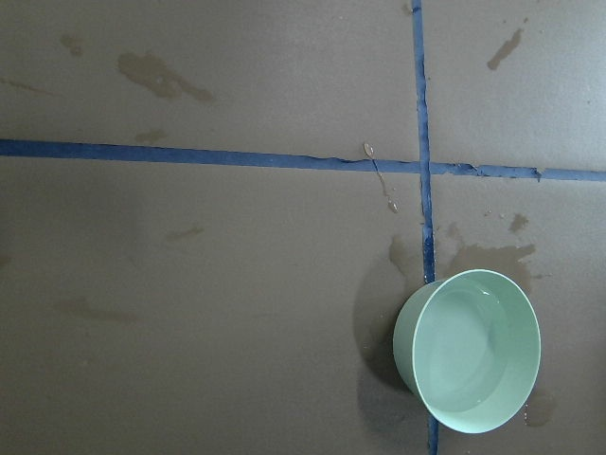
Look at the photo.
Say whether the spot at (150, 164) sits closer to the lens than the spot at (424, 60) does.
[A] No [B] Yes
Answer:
B
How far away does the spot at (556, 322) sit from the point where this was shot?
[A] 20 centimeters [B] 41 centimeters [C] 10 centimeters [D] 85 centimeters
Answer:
B
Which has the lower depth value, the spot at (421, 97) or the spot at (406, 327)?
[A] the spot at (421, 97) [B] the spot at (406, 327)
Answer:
B
